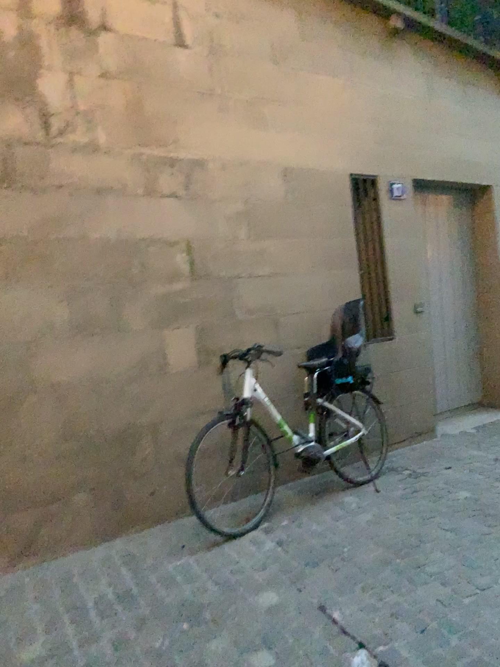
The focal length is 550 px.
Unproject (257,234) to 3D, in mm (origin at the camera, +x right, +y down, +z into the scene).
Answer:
(66, -674, 4043)

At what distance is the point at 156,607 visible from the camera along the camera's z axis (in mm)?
2504

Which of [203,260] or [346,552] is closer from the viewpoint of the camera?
[346,552]

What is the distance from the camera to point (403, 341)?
16.2 feet

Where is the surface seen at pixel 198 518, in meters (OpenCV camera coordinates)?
(-0.31, 1.17, 3.35)

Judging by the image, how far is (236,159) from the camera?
3.98 metres

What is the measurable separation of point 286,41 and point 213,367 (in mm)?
2662

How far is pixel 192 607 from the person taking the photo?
2.49m

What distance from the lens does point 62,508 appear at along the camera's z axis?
10.1 feet

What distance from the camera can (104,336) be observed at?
3.30 meters

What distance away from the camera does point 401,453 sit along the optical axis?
455 centimetres

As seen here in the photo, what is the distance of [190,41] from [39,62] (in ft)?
3.67

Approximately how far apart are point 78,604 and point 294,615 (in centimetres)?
101

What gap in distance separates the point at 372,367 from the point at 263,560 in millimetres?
2309

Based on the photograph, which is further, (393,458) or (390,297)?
(390,297)

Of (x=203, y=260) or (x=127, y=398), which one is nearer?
(x=127, y=398)

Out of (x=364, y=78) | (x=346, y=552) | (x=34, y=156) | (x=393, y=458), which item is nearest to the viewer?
(x=346, y=552)

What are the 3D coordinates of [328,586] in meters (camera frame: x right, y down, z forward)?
(0.37, 1.23, 2.60)

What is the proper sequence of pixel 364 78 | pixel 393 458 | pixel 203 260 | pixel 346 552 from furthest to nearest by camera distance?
pixel 364 78, pixel 393 458, pixel 203 260, pixel 346 552

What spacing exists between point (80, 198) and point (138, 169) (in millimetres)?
445

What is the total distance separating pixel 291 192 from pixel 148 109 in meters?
1.26

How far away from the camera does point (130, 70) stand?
3500 mm

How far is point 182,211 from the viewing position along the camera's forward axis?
3680 mm
